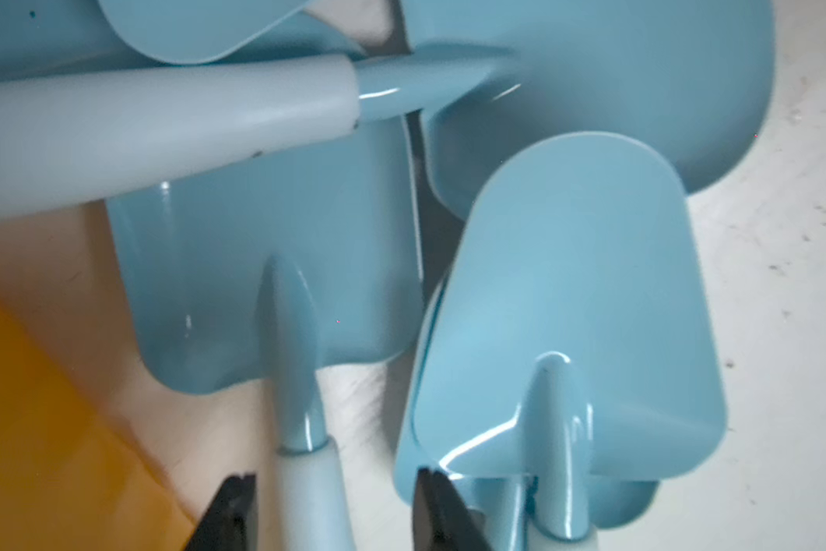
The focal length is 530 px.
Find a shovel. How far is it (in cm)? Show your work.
Location: (567, 392)
Opposite edges: (424, 338), (713, 449)
Apparent span = √((713 − 424)² + (449 − 338)²) = 310 px
Physical span ≈ 7.5 cm
Depth = focal length × physical span / apparent span = 530 × 7.5 / 310 = 12.8 cm
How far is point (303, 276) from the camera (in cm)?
13.4
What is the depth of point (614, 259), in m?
0.113
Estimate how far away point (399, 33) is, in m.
0.128
